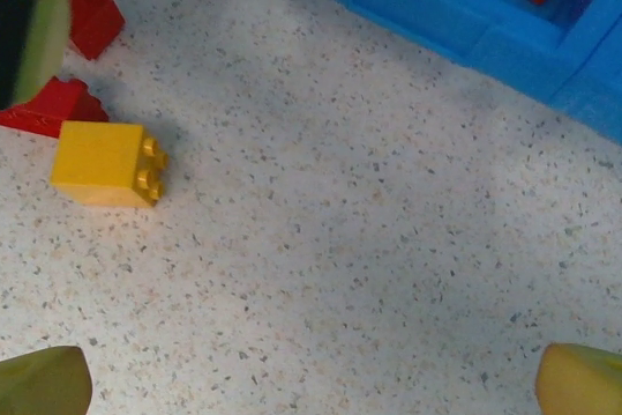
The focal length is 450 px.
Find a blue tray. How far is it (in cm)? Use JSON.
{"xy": [563, 51], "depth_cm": 17.8}
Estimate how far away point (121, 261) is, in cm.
22.1
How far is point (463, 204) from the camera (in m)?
0.23
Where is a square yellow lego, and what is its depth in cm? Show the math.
Location: (110, 164)
Opposite edges: (107, 204), (112, 124)
Size in the image = sqrt((112 - 107)^2 + (204 - 124)^2) = 80 px
Real size: about 3.9 cm
Distance from the camera = focal length * real size / size in the image = 450 * 3.9 / 80 = 21.9 cm
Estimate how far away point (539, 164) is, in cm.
23.5
